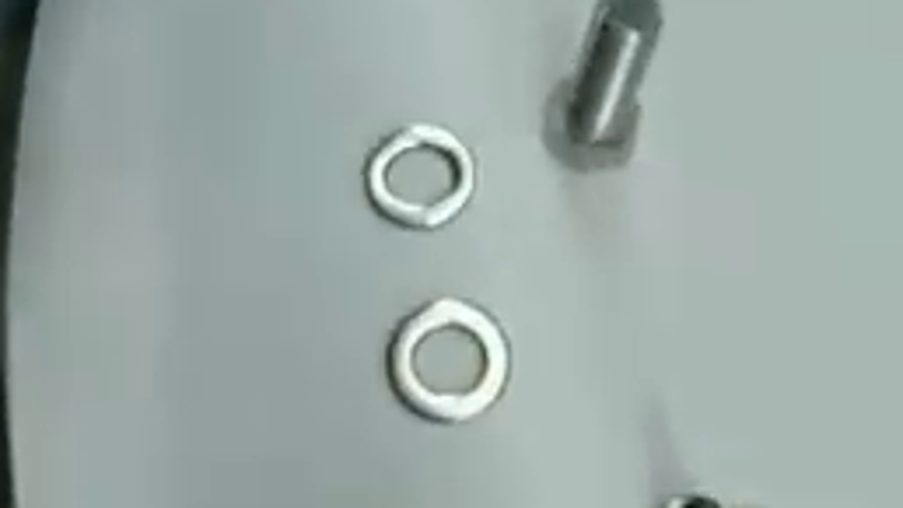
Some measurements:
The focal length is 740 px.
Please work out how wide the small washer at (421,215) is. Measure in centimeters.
Something like 3.5 cm.

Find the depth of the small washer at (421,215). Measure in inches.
Its depth is about 9.2 in.

